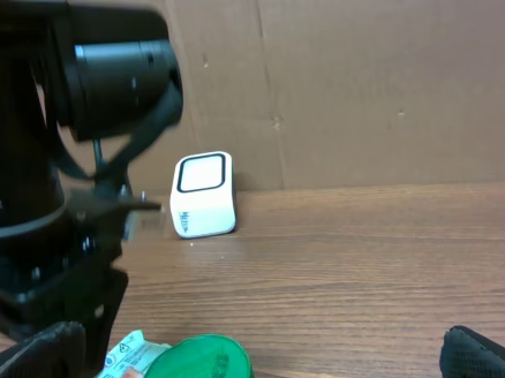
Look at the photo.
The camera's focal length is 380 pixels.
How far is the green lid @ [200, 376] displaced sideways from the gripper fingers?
Estimate: 1.5 inches to the left.
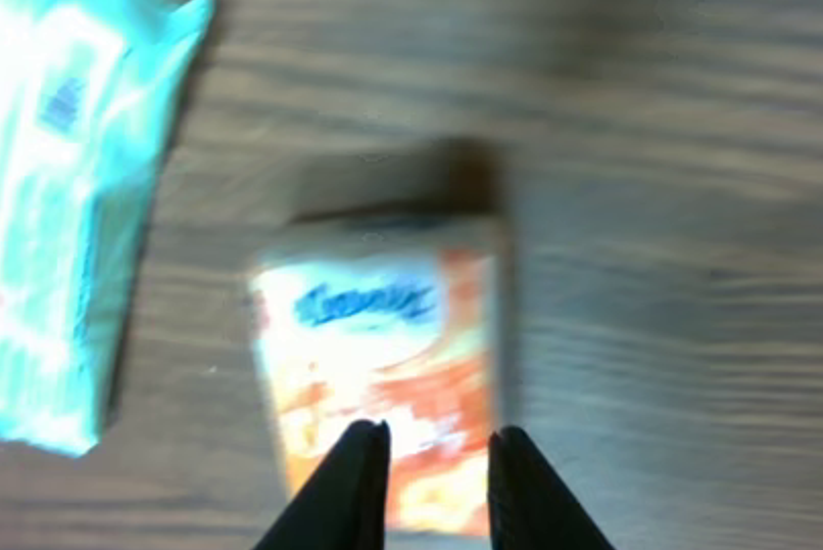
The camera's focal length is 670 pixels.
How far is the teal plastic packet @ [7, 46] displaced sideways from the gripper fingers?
Estimate: 3.5 inches to the left.
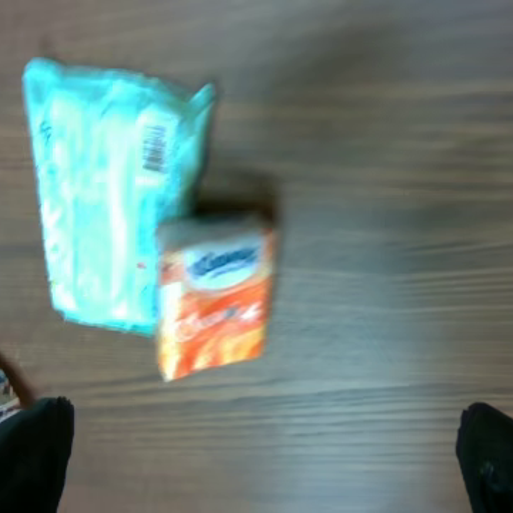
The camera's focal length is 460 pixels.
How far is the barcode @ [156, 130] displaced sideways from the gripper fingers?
Estimate: 1.9 inches to the left.
